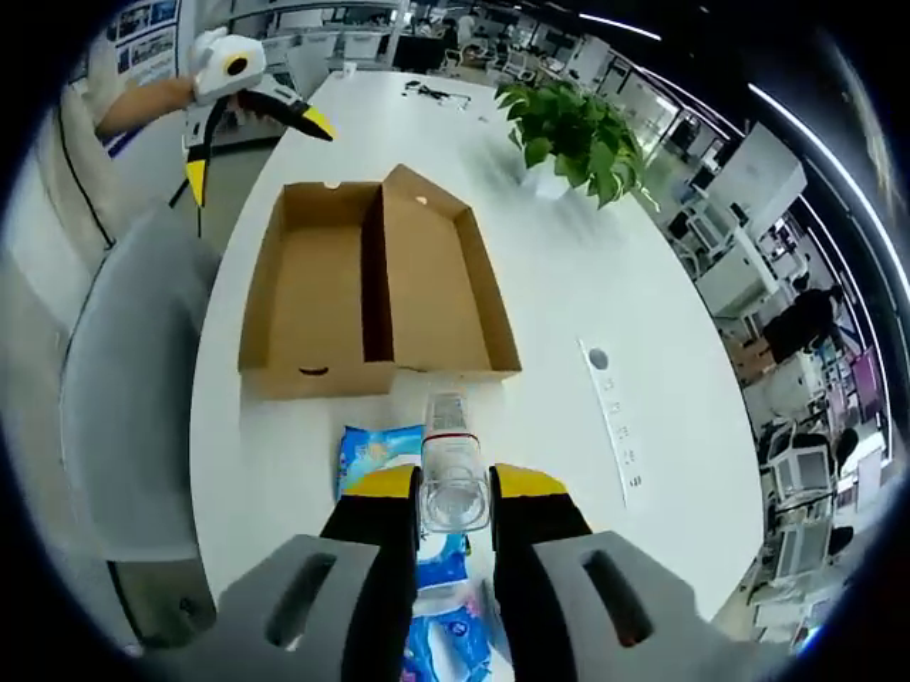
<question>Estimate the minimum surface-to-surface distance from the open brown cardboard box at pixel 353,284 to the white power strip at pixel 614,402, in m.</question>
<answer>Around 0.149m</answer>
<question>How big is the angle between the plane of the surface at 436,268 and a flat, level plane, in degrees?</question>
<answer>Around 31 deg</answer>
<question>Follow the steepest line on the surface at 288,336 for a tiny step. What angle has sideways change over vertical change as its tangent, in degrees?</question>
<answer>Around 90 deg</answer>
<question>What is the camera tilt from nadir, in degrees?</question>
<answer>Around 32 deg</answer>
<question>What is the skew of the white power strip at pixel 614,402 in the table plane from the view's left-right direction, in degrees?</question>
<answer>Around 78 deg</answer>
